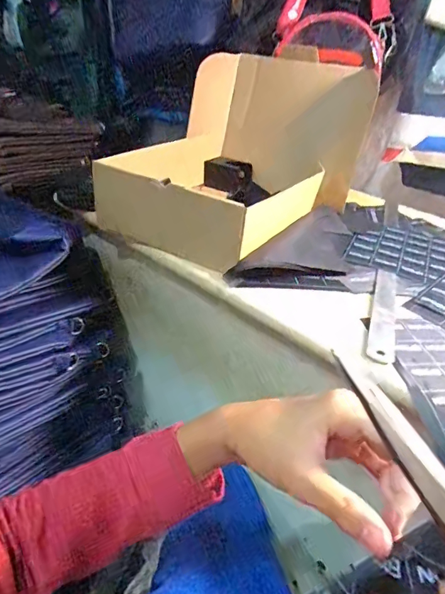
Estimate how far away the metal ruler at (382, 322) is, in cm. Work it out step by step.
Edges: (382, 270), (379, 363)
Physical span ≈ 11.8 cm
Apparent span = sqrt((382 - 379)^2 + (363 - 270)^2) = 93 px
Focal length ≈ 430 px
Distance = focal length * physical span / apparent span = 430 * 11.8 / 93 = 54.6 cm
